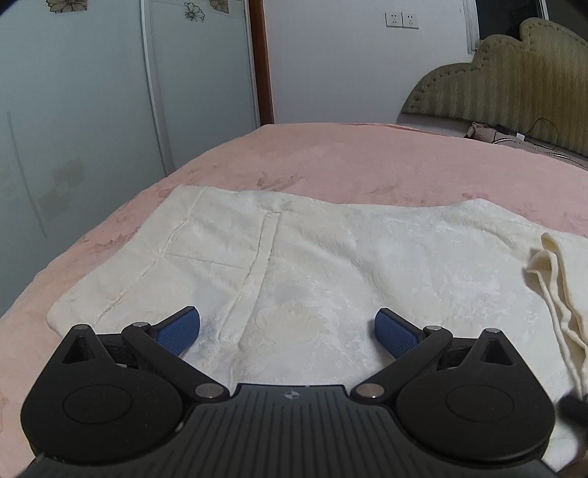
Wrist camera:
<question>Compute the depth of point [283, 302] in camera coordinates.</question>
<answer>The image puts point [283, 302] at a depth of 176 millimetres.</answer>
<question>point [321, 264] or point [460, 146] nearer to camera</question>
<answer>Of point [460, 146] and point [321, 264], the one nearer the lens is point [321, 264].</answer>
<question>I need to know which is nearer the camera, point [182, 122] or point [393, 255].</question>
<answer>Measured from the camera, the closer of point [182, 122] and point [393, 255] is point [393, 255].</answer>
